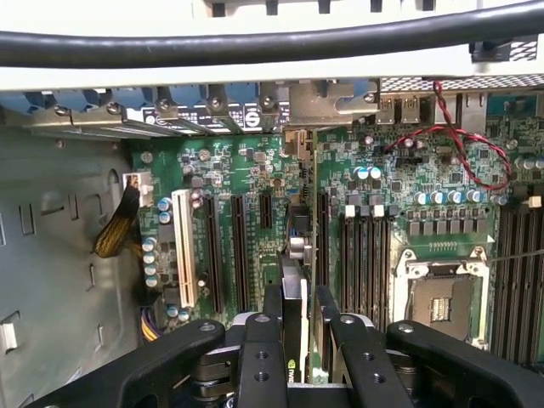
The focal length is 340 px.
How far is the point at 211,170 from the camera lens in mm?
246

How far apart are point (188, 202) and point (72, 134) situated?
93 mm

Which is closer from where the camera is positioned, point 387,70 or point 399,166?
point 387,70

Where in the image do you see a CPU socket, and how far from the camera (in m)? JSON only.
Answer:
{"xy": [442, 302], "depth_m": 0.263}

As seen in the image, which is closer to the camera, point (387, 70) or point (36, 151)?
point (387, 70)

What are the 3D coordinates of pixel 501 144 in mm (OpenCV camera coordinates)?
(172, -48, 247)

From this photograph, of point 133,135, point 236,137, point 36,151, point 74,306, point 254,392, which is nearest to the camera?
point 254,392

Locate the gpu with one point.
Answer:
(295, 254)

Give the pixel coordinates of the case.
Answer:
(298, 110)

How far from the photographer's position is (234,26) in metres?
0.087

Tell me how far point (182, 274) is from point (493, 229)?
0.786 ft

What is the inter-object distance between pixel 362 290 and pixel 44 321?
20.5 centimetres

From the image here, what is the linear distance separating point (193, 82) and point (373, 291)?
22.0 cm

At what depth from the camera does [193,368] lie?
9.6 centimetres

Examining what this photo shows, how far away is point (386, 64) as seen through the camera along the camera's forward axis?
91mm

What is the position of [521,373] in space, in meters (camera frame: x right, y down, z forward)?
(0.060, 0.040, 0.079)

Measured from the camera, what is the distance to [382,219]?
0.249 m

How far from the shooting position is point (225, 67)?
89mm

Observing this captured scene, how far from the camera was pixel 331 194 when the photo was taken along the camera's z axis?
250mm

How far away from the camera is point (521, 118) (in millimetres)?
245
